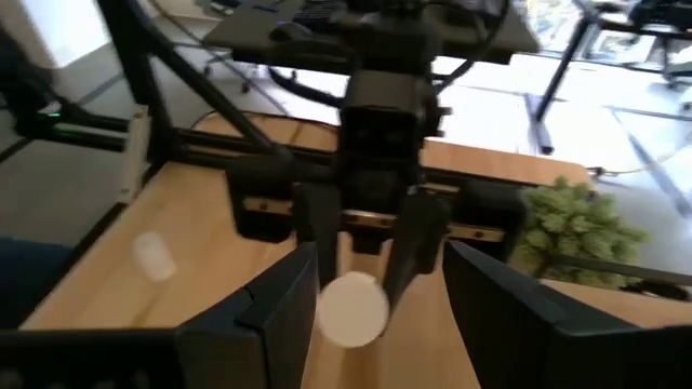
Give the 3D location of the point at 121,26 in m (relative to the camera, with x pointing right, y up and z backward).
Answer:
(-0.301, 0.219, -0.450)

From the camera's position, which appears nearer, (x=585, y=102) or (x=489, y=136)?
(x=489, y=136)

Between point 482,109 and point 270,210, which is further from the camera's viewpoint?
point 482,109

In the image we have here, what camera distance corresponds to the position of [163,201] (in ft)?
1.76

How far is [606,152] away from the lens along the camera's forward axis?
228.6cm

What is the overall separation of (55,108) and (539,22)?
3.52 metres

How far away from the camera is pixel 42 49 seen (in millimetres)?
2283

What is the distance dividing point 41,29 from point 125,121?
95.50 inches

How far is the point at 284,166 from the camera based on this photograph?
22.4cm

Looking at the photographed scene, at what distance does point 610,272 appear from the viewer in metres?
0.38

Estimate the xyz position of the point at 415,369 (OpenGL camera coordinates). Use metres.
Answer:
(0.070, -0.195, -0.388)

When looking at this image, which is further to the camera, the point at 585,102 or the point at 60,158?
the point at 585,102

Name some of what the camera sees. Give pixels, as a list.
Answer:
- white cap [351,308]

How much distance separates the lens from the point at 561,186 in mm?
438

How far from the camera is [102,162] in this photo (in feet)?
5.79

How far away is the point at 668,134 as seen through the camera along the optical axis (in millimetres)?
2519

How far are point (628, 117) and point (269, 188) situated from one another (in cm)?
331.1

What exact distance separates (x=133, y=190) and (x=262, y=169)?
0.42 metres
